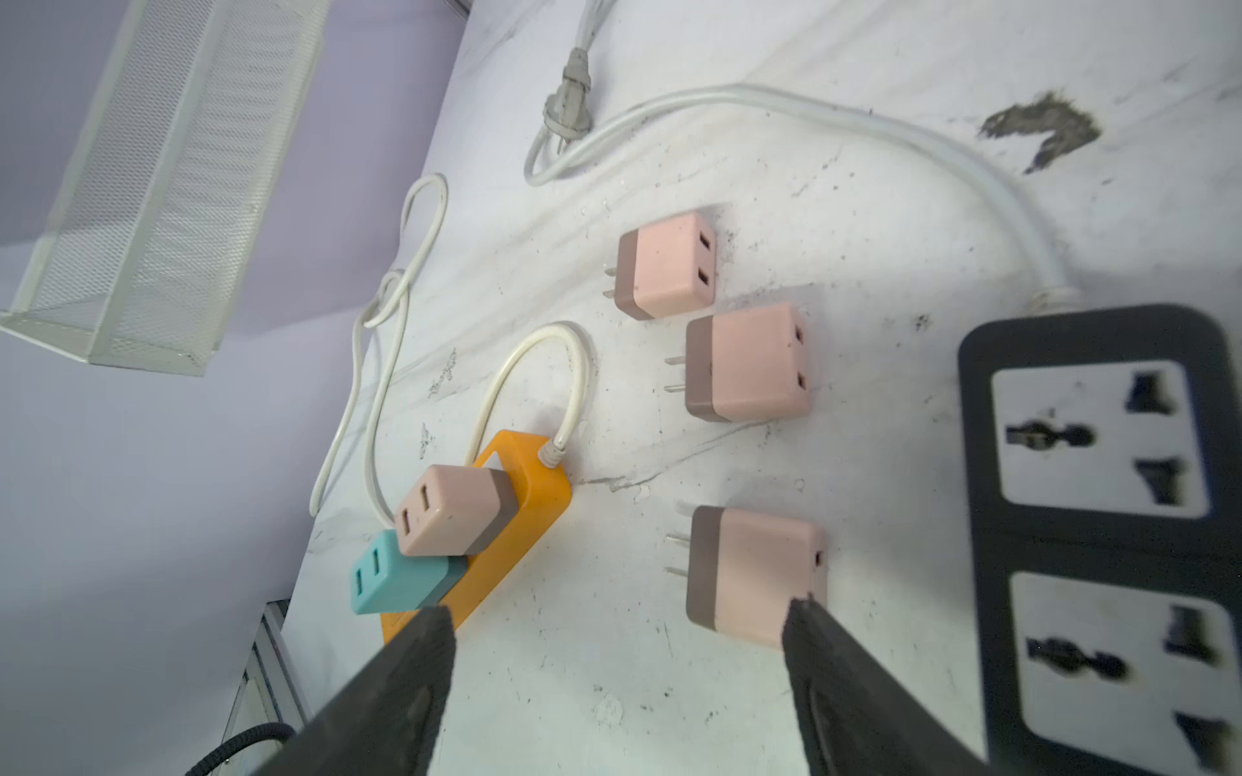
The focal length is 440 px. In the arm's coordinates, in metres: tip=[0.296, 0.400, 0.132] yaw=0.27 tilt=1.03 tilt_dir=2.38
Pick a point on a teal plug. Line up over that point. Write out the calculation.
Teal plug: at (394, 583)
Going straight down, the gripper lands at: (755, 597)
Gap right in the picture ≈ -0.165 m
Gap up in the picture ≈ 0.001 m
Picture right, in the arm's axes = (cos(yaw), sin(yaw)) = (cos(0.27), sin(0.27)) = (0.964, 0.267)
Picture up, in the arm's axes = (-sin(yaw), cos(yaw)) = (-0.267, 0.964)
Move = gap right * picture right + gap up * picture up = -0.165 * (0.964, 0.267) + 0.001 * (-0.267, 0.964) = (-0.159, -0.043) m
Target = tip + move = (0.296, 0.400) + (-0.159, -0.043) = (0.137, 0.357) m
Distance to move = sqrt((-0.159)^2 + (-0.043)^2) = 0.165 m
Lined up before the move (within 0.02 m)? 0.165 >= 0.02, so no
